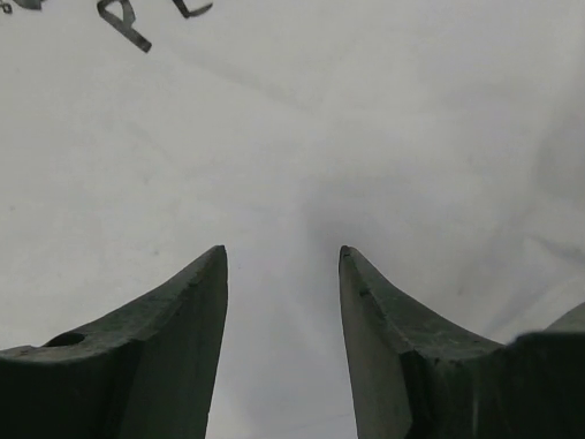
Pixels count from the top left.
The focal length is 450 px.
### distance camera point (161, 416)
[A] 0.051m
[B] 0.082m
B

### distance camera point (334, 20)
[A] 0.207m
[B] 0.291m
A

### distance camera point (27, 14)
[A] 0.196m
[B] 0.044m
[C] 0.119m
[D] 0.072m
A

### distance camera point (280, 252)
[A] 0.238m
[B] 0.451m
A

### distance camera point (273, 104)
[A] 0.089m
[B] 0.057m
[C] 0.216m
[D] 0.139m
C

### distance camera point (385, 216)
[A] 0.439m
[B] 0.817m
[C] 0.236m
[D] 1.520m
C

### Guess how far point (423, 237) is from the lens.
[A] 0.241m
[B] 0.118m
A

